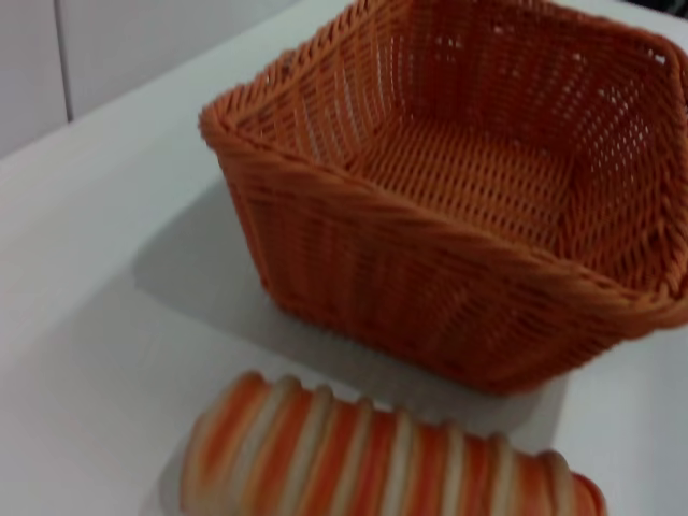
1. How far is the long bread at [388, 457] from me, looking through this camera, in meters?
About 0.234 meters from the camera.
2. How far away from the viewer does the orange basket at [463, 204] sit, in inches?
Roughly 16.9 inches.
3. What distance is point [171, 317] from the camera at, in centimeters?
33.7 centimeters.
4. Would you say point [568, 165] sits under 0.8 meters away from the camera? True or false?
True
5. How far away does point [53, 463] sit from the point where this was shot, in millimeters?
That's 269 millimeters.
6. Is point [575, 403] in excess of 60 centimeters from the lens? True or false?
False
